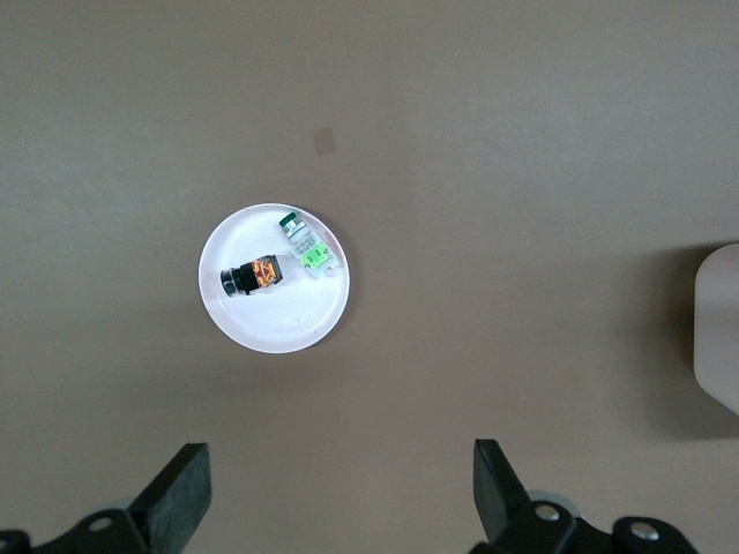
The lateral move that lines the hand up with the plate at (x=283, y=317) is 4.1 in left.
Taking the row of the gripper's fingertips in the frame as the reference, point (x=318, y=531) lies below it.
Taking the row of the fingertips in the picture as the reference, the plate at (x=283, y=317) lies above it.
